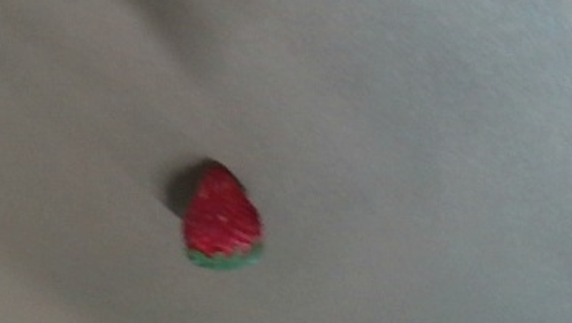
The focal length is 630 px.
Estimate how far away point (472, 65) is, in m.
0.21
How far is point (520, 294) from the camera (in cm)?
28.6
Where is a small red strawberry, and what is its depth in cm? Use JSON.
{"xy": [222, 234], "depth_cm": 22.8}
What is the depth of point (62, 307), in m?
0.29
